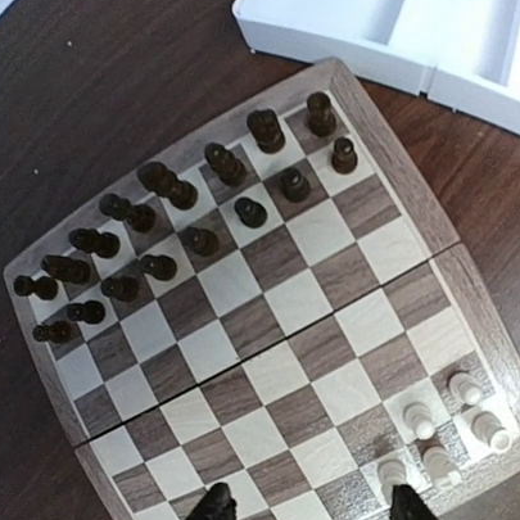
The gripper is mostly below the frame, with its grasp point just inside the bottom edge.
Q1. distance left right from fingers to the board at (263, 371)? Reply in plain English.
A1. It comes to 1.1 inches left.

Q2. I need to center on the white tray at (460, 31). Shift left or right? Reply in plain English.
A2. I'd say right.

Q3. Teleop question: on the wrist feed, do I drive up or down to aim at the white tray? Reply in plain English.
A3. Up, toward the white tray.

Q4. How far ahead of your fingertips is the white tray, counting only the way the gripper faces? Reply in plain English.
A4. Something like 10.2 inches.

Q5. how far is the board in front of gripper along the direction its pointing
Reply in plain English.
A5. Something like 5.5 inches.

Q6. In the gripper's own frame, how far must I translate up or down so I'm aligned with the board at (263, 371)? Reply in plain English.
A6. The gripper should go 2.4 inches down.

